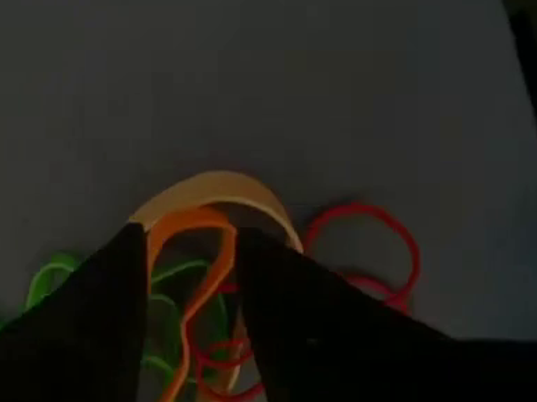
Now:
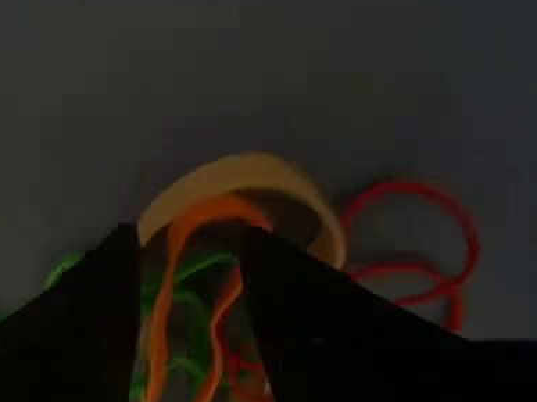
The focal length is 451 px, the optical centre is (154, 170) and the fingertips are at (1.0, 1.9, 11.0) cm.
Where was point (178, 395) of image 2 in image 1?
[148, 392]
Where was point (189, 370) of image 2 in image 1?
[160, 368]
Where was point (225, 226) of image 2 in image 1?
[198, 235]
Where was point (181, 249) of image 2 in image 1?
[157, 255]
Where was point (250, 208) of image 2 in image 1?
[222, 220]
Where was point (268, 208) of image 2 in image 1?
[234, 223]
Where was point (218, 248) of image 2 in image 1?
[191, 255]
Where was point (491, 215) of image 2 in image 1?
[434, 236]
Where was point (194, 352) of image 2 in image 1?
[166, 351]
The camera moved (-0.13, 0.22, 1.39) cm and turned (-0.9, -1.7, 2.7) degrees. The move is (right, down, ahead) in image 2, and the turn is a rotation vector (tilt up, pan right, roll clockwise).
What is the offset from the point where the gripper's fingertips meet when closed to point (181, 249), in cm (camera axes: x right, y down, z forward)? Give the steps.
In image 1: (157, 255)
Lens distortion: small
Corrected for the turn = (157, 255) rotated by (0.9, 1.7, -2.7) degrees = (174, 247)
Parallax in x = 174 - 181 = -7 px, too small to triangulate
Depth ~ 11.4 cm
Right of the camera = (x - centre x) * depth / focal length = (181 - 154) * 11.4 / 451 = 0.7 cm
Down from the camera = (y - centre y) * depth / focal length = (249 - 170) * 11.4 / 451 = 2.0 cm
From the fingertips = (right, down, depth) - fingertips = (0.7, 2.0, 11.4) - (1.0, 1.9, 11.0) = (-0.3, 0.1, 0.4) cm
Between the fingers? yes
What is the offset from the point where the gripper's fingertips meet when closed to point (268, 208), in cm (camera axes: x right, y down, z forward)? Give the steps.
In image 1: (234, 223)
Lens distortion: small
Corrected for the turn = (234, 223) rotated by (0.9, 1.7, -2.7) degrees = (250, 212)
Parallax in x = 250 - 268 = -18 px
Pixels from centre = 250 - 154 = 96 px
Depth = (focal length * move right - pixels from centre * move ahead) / parallax = (451 * (-0.13) - 96 * 1.39) / (-18) = (-58.63 - 133.44) / (-18) = -192.07 / (-18) = 10.7 cm
Right of the camera = (x - centre x) * depth / focal length = (268 - 154) * 10.7 / 451 = 2.7 cm
Down from the camera = (y - centre y) * depth / focal length = (208 - 170) * 10.7 / 451 = 0.9 cm
From the fingertips = (right, down, depth) - fingertips = (2.7, 0.9, 10.7) - (1.0, 1.9, 11.0) = (1.7, -1.0, -0.3) cm
Between the fingers? maybe
